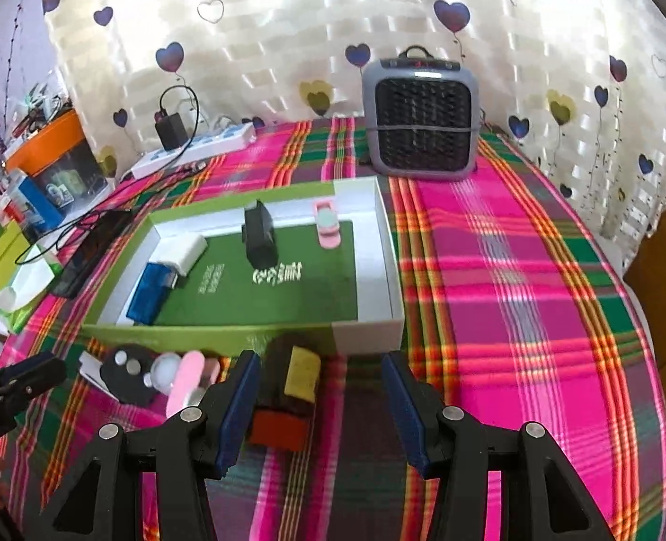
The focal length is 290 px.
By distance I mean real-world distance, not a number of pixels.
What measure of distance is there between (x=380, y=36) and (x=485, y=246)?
40.1 centimetres

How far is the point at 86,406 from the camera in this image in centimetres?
15.1

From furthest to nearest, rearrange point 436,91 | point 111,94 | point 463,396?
point 111,94 → point 436,91 → point 463,396

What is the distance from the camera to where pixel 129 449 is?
0.181 feet

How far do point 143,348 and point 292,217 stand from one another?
0.172 meters

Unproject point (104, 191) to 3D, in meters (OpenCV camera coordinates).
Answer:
(-0.497, -0.181, 0.479)

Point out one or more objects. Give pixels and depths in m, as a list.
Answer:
- black block (260, 238): 0.214 m
- pink oblong case (327, 224): 0.223 m
- white plug (181, 255): 0.227 m
- plaid cloth (510, 297): 0.180 m
- blue translucent USB block (146, 292): 0.198 m

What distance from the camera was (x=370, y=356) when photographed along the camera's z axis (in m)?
0.167

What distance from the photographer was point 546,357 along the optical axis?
14.4 cm

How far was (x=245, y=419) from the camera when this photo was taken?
0.282ft

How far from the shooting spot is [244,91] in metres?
0.452

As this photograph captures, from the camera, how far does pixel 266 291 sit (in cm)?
21.1

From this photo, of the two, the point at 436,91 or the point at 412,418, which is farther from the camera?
the point at 436,91

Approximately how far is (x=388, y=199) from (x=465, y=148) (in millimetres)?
97

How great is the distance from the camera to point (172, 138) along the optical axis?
0.435m

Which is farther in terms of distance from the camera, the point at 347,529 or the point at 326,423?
the point at 326,423

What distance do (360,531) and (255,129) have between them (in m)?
0.597

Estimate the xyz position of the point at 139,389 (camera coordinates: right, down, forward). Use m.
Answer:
(-0.129, 0.079, 0.152)
